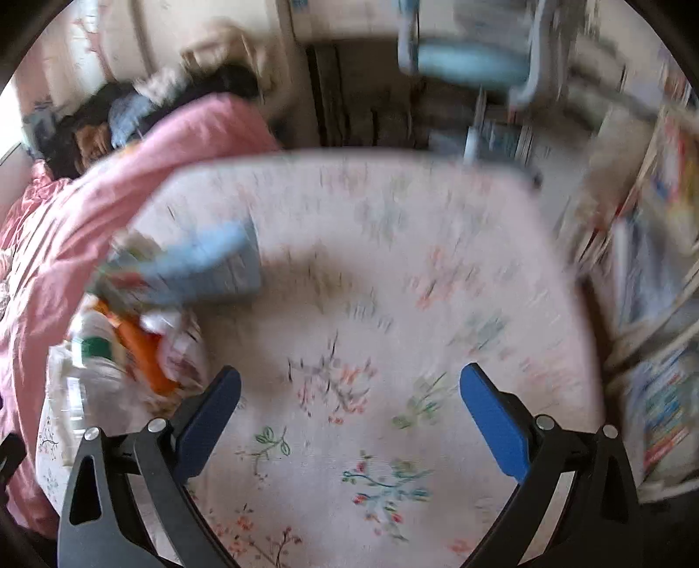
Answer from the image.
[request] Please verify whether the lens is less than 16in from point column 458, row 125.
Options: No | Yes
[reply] No
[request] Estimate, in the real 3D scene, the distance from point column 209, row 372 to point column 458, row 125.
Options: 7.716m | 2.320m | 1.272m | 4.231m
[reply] 1.272m
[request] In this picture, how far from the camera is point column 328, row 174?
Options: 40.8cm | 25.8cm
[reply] 25.8cm
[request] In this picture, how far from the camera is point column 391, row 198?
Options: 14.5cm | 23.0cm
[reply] 23.0cm
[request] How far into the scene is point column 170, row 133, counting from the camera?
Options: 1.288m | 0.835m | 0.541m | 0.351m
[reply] 0.351m
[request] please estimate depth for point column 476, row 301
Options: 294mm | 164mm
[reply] 164mm
